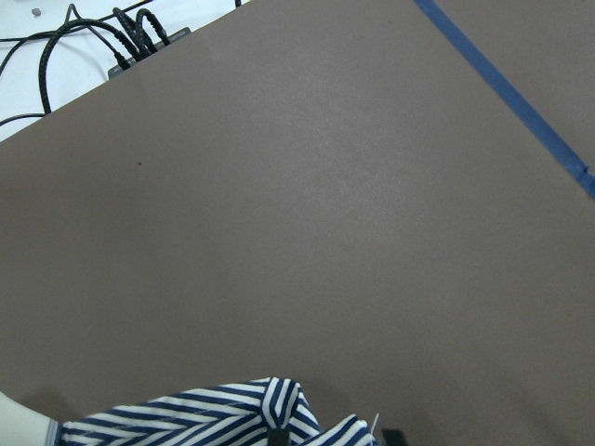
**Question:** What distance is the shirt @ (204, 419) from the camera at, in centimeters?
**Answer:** Its depth is about 21.1 cm.

